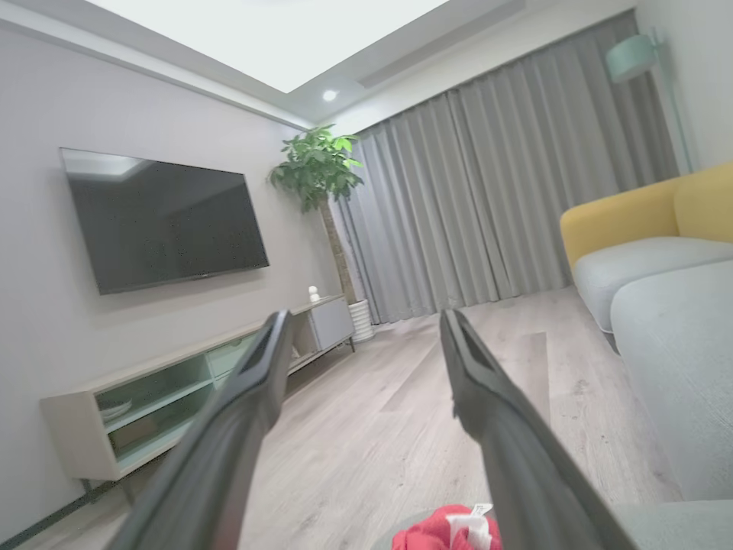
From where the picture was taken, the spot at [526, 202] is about 3.4 m away.
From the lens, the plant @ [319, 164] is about 3.1 m away.
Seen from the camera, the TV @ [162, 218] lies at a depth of 2.1 m.
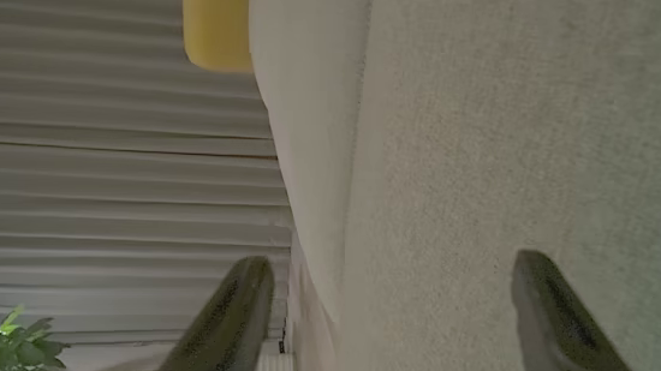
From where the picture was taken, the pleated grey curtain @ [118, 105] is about 3.7 m away.
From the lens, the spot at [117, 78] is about 3.6 m away.
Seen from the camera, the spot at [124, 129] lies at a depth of 3.7 m.
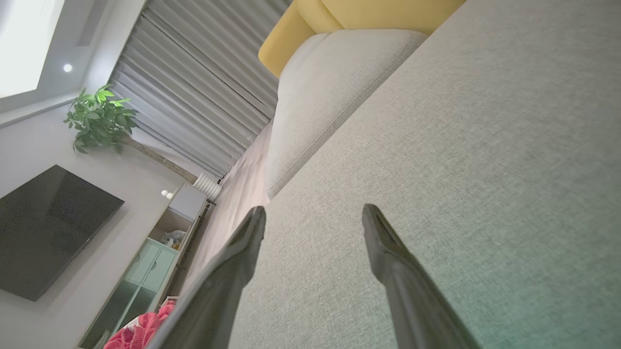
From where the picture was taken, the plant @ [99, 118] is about 2.6 m away.
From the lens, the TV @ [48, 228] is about 1.9 m away.
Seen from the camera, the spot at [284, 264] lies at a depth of 0.3 m.
